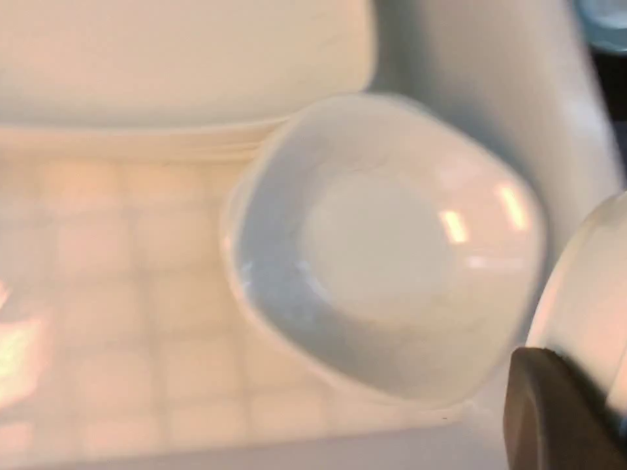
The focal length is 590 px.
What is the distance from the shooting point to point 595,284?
0.343 feet

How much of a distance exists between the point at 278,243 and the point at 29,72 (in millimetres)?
156

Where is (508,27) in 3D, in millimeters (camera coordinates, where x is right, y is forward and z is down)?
(83, 249, -88)

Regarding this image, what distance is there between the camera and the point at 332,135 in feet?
0.848

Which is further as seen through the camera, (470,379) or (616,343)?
(470,379)

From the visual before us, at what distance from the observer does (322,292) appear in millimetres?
260

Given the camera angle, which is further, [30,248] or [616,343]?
[30,248]

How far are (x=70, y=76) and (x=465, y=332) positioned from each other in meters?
0.228

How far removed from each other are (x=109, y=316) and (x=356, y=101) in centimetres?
19.8

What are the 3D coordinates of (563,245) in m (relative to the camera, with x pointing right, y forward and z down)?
(0.103, 0.240, 0.004)

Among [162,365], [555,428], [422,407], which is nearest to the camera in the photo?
[555,428]

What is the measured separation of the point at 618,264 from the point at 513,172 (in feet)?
0.540

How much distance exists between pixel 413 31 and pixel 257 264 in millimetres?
167

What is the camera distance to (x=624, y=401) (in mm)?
86

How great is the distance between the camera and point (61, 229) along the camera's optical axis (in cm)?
35.5

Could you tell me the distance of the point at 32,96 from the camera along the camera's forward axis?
0.298 m

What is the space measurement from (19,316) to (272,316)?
0.602ft

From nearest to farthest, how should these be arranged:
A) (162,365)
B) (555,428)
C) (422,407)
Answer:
(555,428), (422,407), (162,365)

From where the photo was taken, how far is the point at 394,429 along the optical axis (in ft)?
1.184

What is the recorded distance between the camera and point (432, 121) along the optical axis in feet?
0.837

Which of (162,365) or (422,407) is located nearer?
(422,407)

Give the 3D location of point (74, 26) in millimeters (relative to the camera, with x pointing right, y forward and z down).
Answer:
(-122, 310, -107)

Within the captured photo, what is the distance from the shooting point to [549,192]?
24.2 cm
